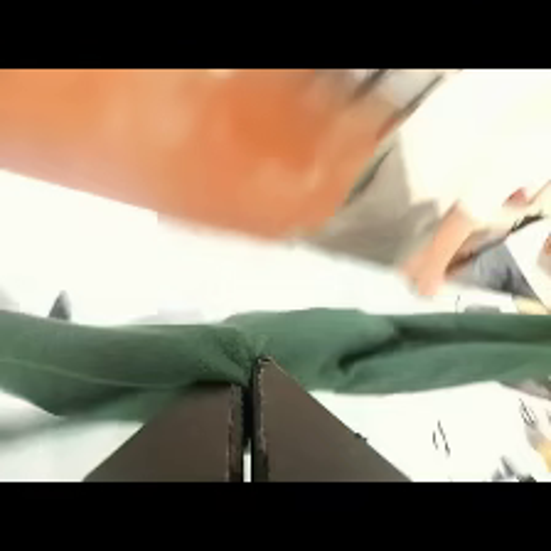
Operator: Compute the depth of the spot at pixel (25, 289) in camera coordinates.
Robot: 60.5cm
